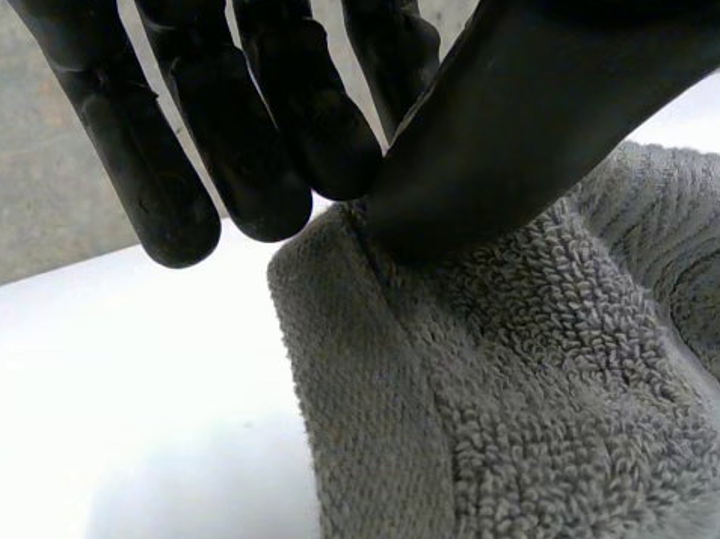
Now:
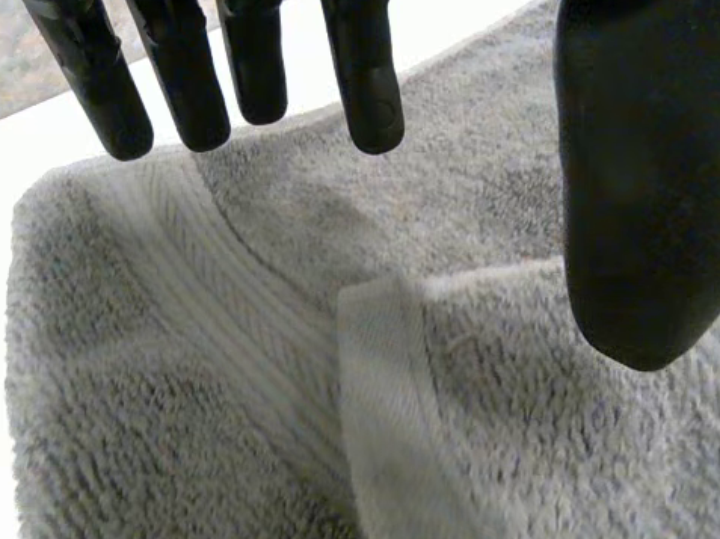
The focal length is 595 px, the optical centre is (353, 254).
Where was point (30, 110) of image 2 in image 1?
[130, 249]
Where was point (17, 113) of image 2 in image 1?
[120, 250]
